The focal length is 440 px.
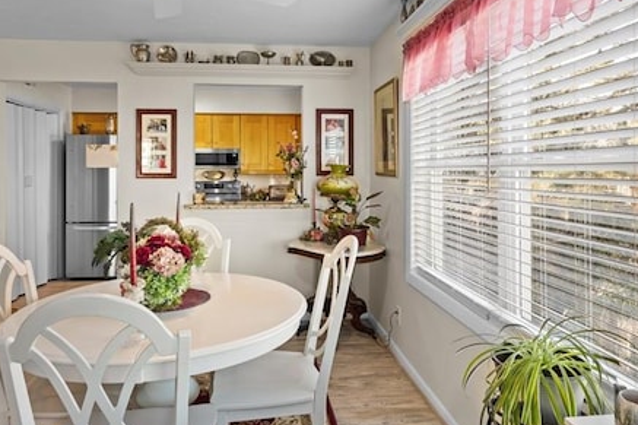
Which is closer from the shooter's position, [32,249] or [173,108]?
[173,108]

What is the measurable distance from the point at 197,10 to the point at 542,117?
7.71 feet

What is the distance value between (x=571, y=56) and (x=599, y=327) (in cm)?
83

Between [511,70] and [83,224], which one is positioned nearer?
[511,70]

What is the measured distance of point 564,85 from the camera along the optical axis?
1.41m

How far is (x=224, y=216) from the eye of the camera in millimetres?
3824

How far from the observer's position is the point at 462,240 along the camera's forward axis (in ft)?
7.32

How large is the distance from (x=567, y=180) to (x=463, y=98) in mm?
868

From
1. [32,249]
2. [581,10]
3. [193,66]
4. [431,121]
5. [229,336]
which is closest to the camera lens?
[581,10]

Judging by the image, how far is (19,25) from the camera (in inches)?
124

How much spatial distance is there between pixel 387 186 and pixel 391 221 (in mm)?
287

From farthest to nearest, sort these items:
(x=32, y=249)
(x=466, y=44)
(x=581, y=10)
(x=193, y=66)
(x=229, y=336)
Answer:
(x=32, y=249) > (x=193, y=66) > (x=466, y=44) > (x=229, y=336) > (x=581, y=10)

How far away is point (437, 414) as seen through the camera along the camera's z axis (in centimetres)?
239

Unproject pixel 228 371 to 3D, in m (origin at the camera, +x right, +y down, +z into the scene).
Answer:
(-0.38, 0.66, 1.83)

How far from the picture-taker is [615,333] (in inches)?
48.5

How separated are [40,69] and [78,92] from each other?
1.94 m

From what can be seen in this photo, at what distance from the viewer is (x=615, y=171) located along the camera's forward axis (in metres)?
1.22

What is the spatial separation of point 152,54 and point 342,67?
163 centimetres

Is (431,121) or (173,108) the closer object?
(431,121)

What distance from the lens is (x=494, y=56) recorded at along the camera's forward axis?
5.50 ft

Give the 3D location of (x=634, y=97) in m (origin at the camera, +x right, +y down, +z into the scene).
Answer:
(0.81, -0.30, 1.14)

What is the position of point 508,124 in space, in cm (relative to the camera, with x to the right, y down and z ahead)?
(75, -35, 174)

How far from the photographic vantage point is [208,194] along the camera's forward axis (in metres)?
5.37
